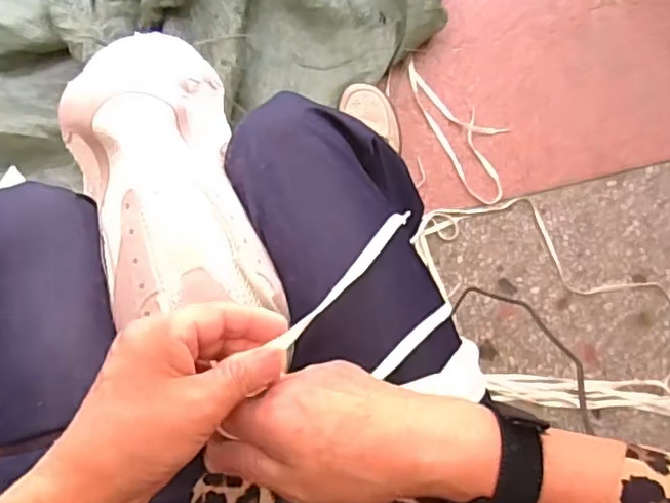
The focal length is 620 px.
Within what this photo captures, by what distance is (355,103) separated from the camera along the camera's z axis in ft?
2.79

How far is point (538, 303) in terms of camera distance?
0.92m

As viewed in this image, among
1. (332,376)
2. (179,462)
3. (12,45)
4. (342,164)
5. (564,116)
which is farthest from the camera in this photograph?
(564,116)

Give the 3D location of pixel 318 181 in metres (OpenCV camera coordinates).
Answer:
(-0.011, -0.048, 0.422)

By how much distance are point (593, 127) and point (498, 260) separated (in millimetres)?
269

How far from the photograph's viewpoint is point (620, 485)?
273 mm

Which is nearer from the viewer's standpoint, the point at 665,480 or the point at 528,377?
the point at 665,480

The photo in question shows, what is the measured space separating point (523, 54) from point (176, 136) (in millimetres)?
707

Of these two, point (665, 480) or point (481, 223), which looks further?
point (481, 223)

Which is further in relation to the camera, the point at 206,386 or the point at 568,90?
the point at 568,90

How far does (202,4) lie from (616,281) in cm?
73.8

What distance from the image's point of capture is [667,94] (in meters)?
0.96

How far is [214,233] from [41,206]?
11.6 centimetres

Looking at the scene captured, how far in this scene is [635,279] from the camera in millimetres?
937

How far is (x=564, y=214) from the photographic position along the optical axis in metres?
0.93

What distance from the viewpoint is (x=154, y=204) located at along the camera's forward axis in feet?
1.30

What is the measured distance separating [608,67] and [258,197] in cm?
78.8

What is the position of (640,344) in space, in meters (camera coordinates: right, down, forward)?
(0.472, 0.143, 0.928)

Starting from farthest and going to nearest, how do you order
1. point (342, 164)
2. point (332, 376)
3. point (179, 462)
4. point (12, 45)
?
point (12, 45), point (342, 164), point (332, 376), point (179, 462)

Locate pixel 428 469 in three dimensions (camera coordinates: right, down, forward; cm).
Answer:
(4.2, 9.9, 27.7)

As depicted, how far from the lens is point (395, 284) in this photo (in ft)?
1.44

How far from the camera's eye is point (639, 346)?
928 mm

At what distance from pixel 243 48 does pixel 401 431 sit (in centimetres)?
74.7
